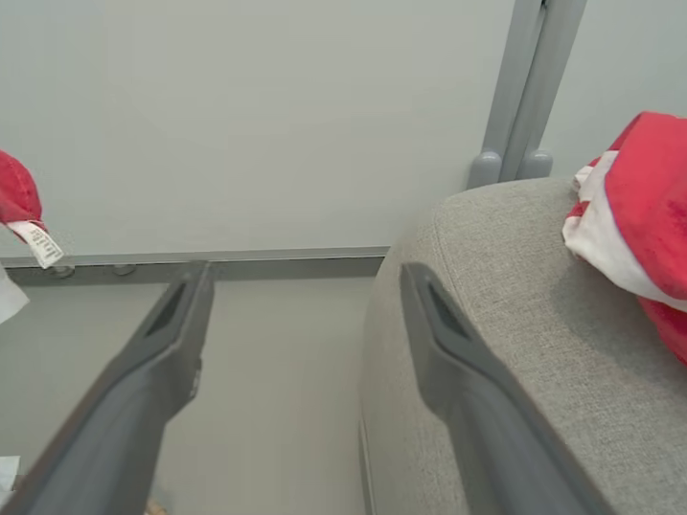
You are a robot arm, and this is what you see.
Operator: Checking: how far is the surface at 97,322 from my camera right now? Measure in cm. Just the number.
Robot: 69.1
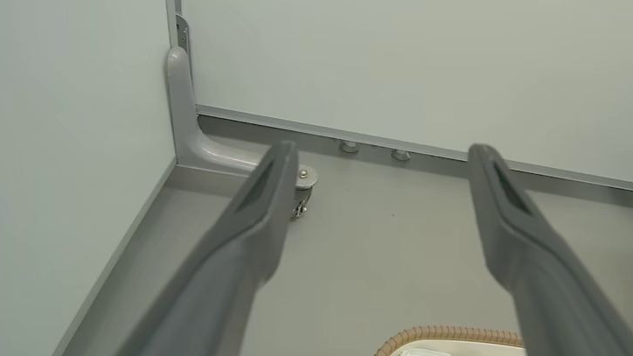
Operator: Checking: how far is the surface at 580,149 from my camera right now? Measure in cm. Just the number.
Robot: 70.8
